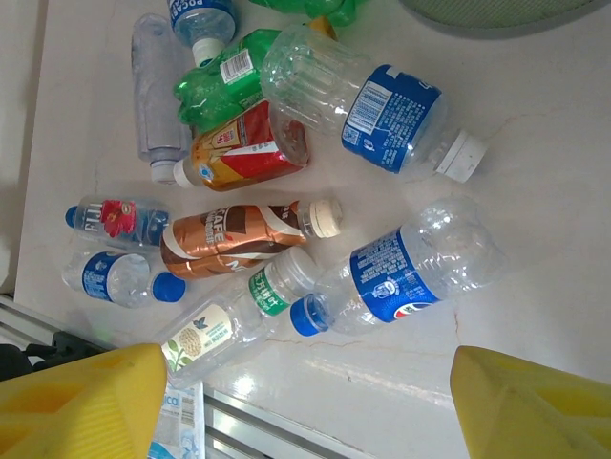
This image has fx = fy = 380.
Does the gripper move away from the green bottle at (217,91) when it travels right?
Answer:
yes
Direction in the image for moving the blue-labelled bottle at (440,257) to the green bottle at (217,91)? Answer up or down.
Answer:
up
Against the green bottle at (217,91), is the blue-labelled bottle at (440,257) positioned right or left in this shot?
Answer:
right
